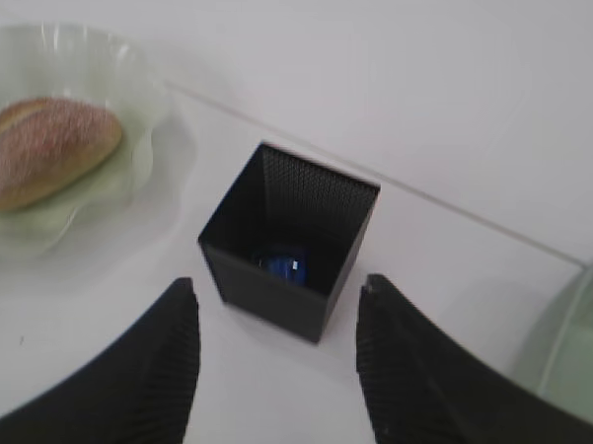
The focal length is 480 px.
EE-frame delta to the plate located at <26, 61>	Left 8 in, up 0 in, forward 13 in.
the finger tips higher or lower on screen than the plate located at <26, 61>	Lower.
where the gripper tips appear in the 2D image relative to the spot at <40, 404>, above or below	Above.
